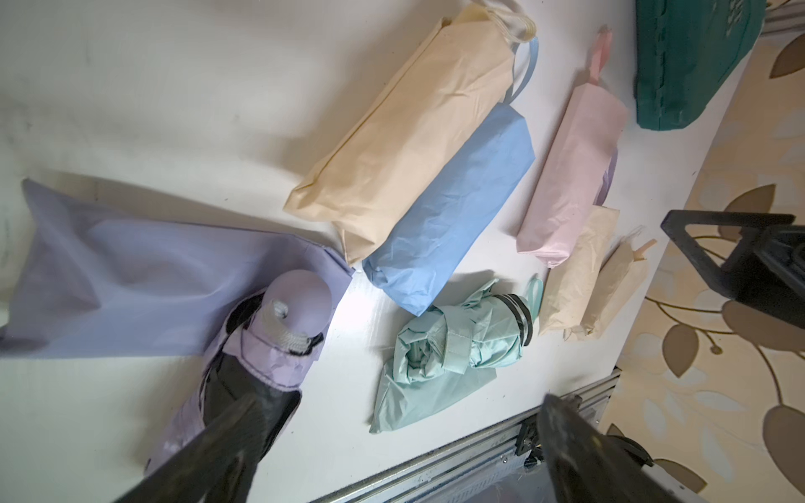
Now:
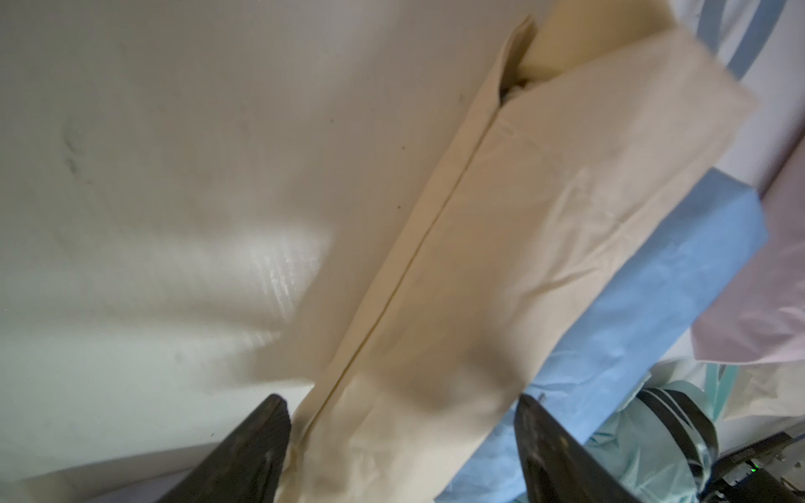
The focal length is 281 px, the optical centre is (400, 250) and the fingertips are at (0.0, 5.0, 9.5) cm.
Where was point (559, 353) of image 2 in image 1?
[456, 182]
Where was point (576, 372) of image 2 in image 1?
[461, 189]
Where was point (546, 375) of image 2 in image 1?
[449, 193]
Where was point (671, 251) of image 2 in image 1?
[498, 137]
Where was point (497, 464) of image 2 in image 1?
[420, 240]
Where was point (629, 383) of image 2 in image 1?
[486, 211]
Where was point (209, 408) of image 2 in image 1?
[235, 172]
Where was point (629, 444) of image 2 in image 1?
[486, 308]
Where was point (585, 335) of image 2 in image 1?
[464, 169]
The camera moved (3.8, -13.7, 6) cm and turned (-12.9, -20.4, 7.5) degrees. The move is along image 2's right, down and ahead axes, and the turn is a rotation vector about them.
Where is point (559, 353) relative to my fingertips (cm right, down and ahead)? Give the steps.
In image 1: (456, 182)
Lens distortion: small
Corrected for the turn = (456, 182) rotated by (12.9, 20.4, -7.5) degrees = (568, 76)
Shift in y = 76 − 353 = -277 px
Pixels from centre = 76 − 250 = -174 px
Depth = (focal length × move down − pixels from centre × move ahead) / shift = (281 × (-13.7) − (-174) × 6) / (-277) = (-3849.7 − (-1044)) / (-277) = -2805.7 / (-277) = 10.1 cm
Right of the camera ≈ 5.7 cm
Down from the camera ≈ 3.5 cm
Offset = (right, down, depth) − fingertips = (5.7, 3.5, 10.1) − (0.0, 5.0, 9.5) = (5.7, -1.5, 0.6) cm
Between the fingers? no
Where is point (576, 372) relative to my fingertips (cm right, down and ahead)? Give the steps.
In image 1: (461, 189)
Lens distortion: small
Corrected for the turn = (461, 189) rotated by (12.9, 20.4, -7.5) degrees = (576, 83)
Shift in y = 83 − 372 = -289 px
Pixels from centre = 83 − 250 = -167 px
Depth = (focal length × move down − pixels from centre × move ahead) / shift = (281 × (-13.7) − (-167) × 6) / (-289) = (-3849.7 − (-1002)) / (-289) = -2847.7 / (-289) = 9.9 cm
Right of the camera ≈ 6.2 cm
Down from the camera ≈ 4.0 cm
Offset = (right, down, depth) − fingertips = (6.2, 4.0, 9.9) − (0.0, 5.0, 9.5) = (6.2, -1.0, 0.4) cm
Between the fingers? no
